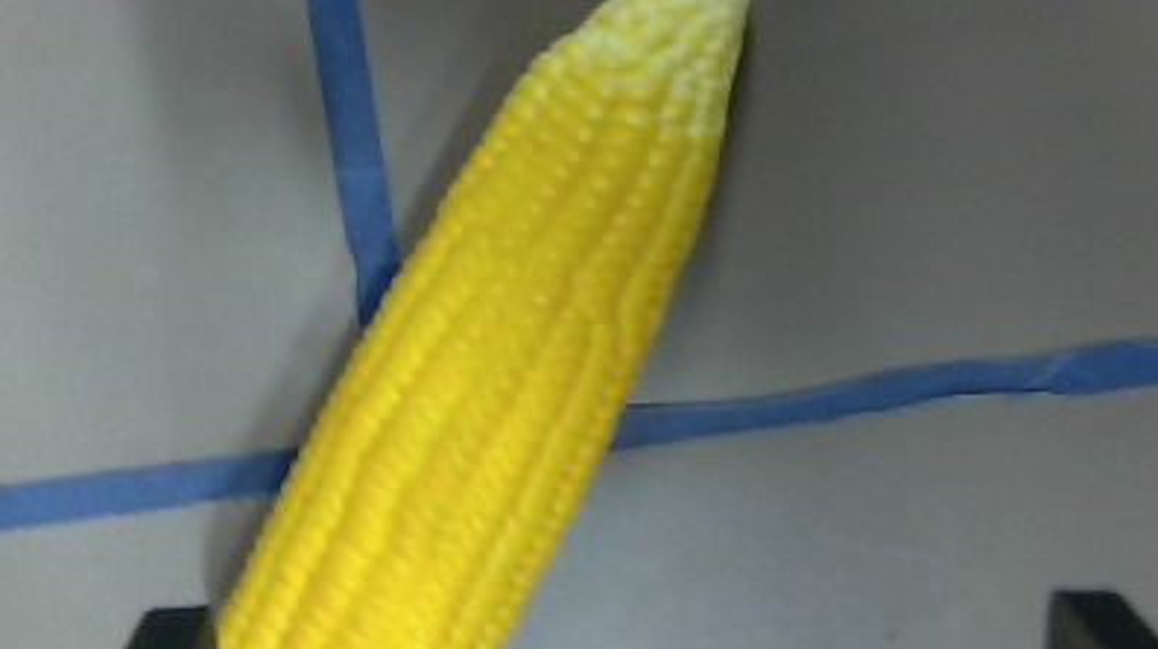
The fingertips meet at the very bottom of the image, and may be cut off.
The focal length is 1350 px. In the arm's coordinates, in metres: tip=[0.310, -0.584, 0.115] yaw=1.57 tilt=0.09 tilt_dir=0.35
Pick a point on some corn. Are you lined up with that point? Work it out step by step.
Corn: pixel (478, 431)
Where the gripper would land: (570, 367)
Gap right in the image ≈ -0.017 m
Gap up in the image ≈ -0.011 m
Image right, in the arm's axes = (cos(yaw), sin(yaw)) = (cos(1.57), sin(1.57)) = (0.001, 1.000)
Image up, in the arm's axes = (-sin(yaw), cos(yaw)) = (-1.000, 0.001)
Move = gap right * image right + gap up * image up = -0.017 * (0.001, 1.000) + (-0.011) * (-1.000, 0.001) = (0.011, -0.017) m
New position = tip + move = (0.310, -0.584) + (0.011, -0.017) = (0.321, -0.601) m
Length of the move = sqrt(0.011^2 + (-0.017)^2) = 0.02025 m
Lined up (within 0.02 m)? 0.02025 >= 0.02, so no
